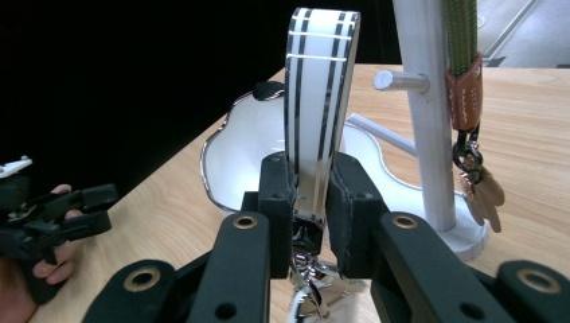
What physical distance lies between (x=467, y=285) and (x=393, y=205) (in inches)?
7.83

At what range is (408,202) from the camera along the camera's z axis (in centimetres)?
23.8

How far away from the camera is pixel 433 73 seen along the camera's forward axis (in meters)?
0.135

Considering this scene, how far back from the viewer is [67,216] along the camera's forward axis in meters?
0.360

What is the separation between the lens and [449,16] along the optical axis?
116 millimetres

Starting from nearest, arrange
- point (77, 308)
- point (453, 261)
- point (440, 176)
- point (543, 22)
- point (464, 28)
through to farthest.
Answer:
1. point (453, 261)
2. point (464, 28)
3. point (440, 176)
4. point (77, 308)
5. point (543, 22)

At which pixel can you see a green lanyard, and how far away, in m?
(463, 41), 0.122 m

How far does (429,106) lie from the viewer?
148 millimetres

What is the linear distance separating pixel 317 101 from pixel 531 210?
0.217 meters

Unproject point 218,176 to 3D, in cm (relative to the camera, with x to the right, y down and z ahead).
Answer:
(-6.4, 1.5, 28.6)

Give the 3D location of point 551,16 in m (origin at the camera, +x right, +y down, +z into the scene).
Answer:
(1.323, -0.714, 1.443)

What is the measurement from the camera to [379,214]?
0.075m

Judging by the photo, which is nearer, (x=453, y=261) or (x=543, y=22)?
(x=453, y=261)

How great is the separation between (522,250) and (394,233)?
18.8 centimetres

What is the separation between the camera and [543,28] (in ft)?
4.588

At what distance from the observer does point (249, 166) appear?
32.0 centimetres

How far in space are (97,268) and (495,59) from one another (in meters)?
1.705

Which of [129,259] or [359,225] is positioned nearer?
[359,225]
